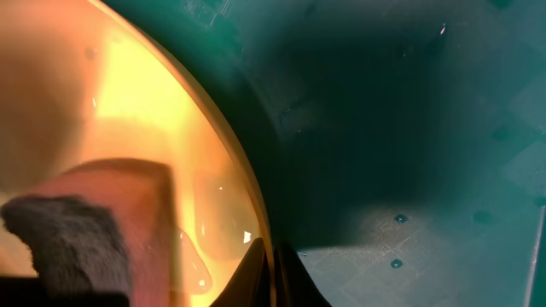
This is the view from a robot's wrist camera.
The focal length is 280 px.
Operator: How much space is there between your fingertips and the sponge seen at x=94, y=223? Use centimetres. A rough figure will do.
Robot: Straight-line range from the fingertips to the sponge seen at x=94, y=223: 6 cm.
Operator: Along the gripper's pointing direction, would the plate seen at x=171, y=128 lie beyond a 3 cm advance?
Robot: No
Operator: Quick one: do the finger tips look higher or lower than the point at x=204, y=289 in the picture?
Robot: In the picture, the finger tips appear higher than the point at x=204, y=289.
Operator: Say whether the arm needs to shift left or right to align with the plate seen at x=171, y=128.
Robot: Relative to my fingers, the plate seen at x=171, y=128 is on my left.
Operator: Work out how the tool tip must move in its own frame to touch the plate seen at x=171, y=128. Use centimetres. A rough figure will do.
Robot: In the end effector's own frame, reaching the plate seen at x=171, y=128 takes a move of 3 cm to the left, 4 cm up and 1 cm forward.
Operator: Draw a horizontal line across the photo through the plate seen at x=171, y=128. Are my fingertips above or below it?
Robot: In the photo, the fingertips are below the plate seen at x=171, y=128.
